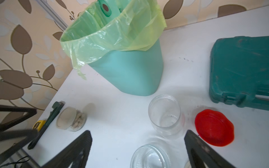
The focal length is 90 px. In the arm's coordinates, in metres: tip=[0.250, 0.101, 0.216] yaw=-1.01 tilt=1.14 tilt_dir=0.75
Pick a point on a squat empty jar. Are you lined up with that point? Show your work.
Squat empty jar: pixel (149, 157)
Spot straight below the gripper: (167, 149)
Error right in the image ~ -0.050 m
Error up in the image ~ -0.015 m
Image right, in the arm's axes = (cos(yaw), sin(yaw)) = (cos(-1.01), sin(-1.01)) = (0.532, -0.847)
Image up, in the arm's axes = (-sin(yaw), cos(yaw)) = (0.847, 0.532)
Move = error right * image right + error up * image up = -0.050 * (0.532, -0.847) + (-0.015) * (0.847, 0.532) = (-0.039, 0.034) m
New position = tip + move = (0.250, 0.101) + (-0.039, 0.034) = (0.211, 0.135) m
Length of the move = sqrt((-0.039)**2 + 0.034**2) = 0.052 m
Lined up (within 0.02 m)? 0.052 >= 0.02, so no
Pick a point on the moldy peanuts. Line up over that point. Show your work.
Moldy peanuts: pixel (78, 120)
Spot straight below the gripper: (167, 149)
Error right in the image ~ -0.336 m
Error up in the image ~ 0.094 m
Image right, in the arm's axes = (cos(yaw), sin(yaw)) = (cos(-1.01), sin(-1.01)) = (0.532, -0.847)
Image up, in the arm's axes = (-sin(yaw), cos(yaw)) = (0.847, 0.532)
Move = error right * image right + error up * image up = -0.336 * (0.532, -0.847) + 0.094 * (0.847, 0.532) = (-0.099, 0.335) m
New position = tip + move = (0.250, 0.101) + (-0.099, 0.335) = (0.151, 0.436) m
Length of the move = sqrt((-0.099)**2 + 0.335**2) = 0.349 m
Lined up already (within 0.02 m)? 0.349 >= 0.02, so no
